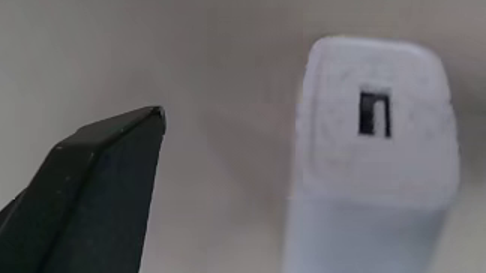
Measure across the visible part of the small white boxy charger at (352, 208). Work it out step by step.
Real size ≈ 2.2 cm
Endpoints: (290, 203), (444, 216)
Size in pixels = √((444 - 290)² + (216 - 203)²) = 155 px
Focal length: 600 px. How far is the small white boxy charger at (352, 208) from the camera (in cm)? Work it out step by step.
Depth = focal length · real size / size in pixels = 600 · 2.2 / 155 = 8.5 cm
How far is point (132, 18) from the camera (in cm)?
10.2
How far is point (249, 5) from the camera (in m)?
0.100
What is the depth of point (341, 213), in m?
0.085
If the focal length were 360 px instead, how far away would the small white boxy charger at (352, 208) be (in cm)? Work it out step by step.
Depth = focal length · real size / size in pixels = 360 · 2.2 / 155 = 5.1 cm
